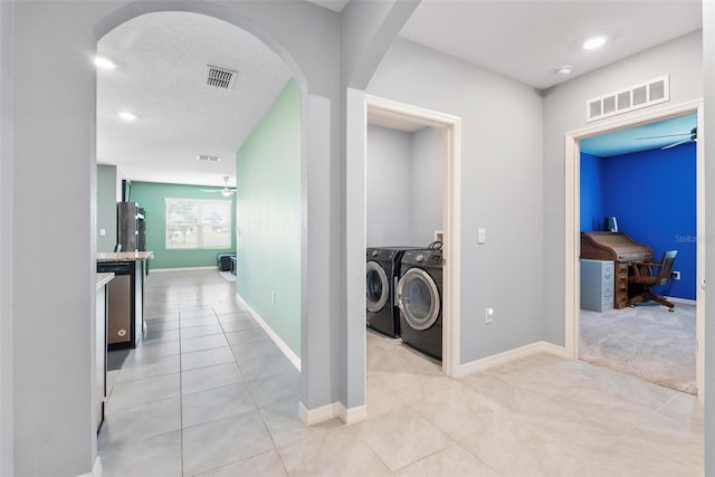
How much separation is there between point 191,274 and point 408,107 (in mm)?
8088

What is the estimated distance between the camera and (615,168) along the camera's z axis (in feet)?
19.3

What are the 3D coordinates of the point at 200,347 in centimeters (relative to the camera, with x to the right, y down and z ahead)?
(-155, 108, 321)

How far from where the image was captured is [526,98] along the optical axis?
2.96 m

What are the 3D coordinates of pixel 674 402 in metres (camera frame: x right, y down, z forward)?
(2.09, 1.08, 2.14)

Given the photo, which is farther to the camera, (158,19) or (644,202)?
(644,202)

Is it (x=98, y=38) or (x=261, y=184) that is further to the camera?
(x=261, y=184)

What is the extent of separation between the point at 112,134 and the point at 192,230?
5193mm

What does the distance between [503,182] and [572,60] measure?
1048mm

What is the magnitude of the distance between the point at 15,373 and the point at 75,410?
26 centimetres

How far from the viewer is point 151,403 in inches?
84.6

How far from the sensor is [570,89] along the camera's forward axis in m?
2.88

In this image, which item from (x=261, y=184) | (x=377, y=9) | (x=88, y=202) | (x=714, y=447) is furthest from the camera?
(x=261, y=184)

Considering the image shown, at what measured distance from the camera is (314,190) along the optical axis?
1879 millimetres

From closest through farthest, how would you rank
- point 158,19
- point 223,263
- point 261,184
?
point 158,19 < point 261,184 < point 223,263

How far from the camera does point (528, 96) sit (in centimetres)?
298

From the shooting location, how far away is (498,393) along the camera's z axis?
2.27m

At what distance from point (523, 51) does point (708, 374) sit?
2.44 meters

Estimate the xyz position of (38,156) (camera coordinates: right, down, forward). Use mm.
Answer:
(-1261, -322, 1282)

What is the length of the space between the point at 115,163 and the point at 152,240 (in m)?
3.09

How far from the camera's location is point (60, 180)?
132 cm

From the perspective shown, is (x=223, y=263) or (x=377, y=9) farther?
(x=223, y=263)

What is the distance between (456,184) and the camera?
2.53 metres
